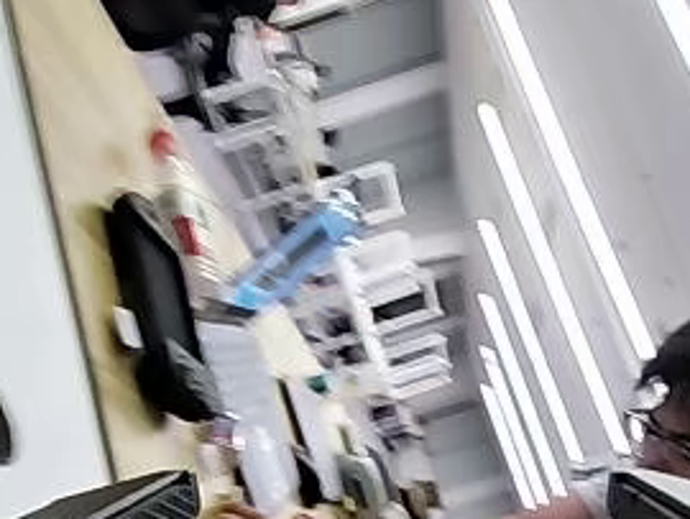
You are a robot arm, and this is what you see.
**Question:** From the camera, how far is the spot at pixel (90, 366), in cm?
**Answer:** Roughly 55 cm.

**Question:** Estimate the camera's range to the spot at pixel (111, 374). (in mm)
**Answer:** I'd estimate 577 mm.

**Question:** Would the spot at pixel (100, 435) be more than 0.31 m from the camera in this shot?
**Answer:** Yes

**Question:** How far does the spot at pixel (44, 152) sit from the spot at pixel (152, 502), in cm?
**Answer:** Somewhere around 58 cm.

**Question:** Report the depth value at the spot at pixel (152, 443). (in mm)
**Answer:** It's about 601 mm away.

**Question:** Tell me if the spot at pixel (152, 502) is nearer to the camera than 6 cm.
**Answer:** No

